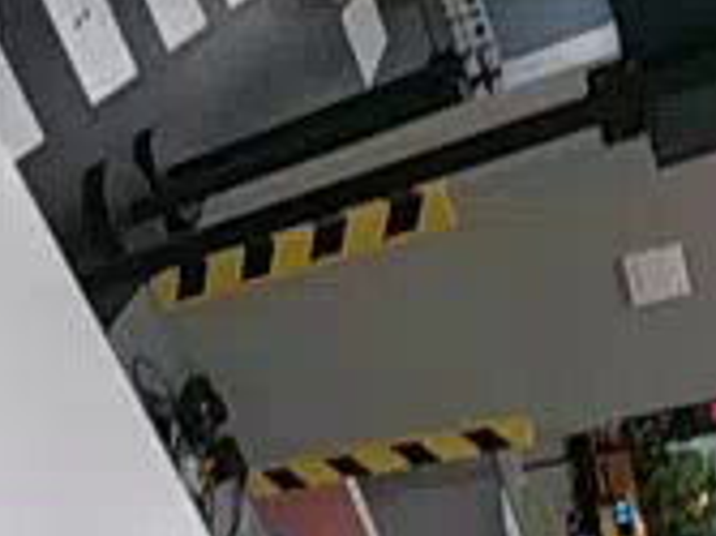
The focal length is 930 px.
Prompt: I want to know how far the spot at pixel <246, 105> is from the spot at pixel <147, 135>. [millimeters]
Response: 1155 mm

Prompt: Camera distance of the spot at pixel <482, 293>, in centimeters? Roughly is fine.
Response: 236 cm

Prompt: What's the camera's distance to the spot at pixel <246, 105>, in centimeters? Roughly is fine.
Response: 379 cm

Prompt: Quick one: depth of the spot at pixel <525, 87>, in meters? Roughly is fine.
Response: 2.86 m

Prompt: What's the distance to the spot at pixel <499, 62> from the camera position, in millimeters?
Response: 14908 mm

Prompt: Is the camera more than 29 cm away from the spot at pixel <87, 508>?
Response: yes

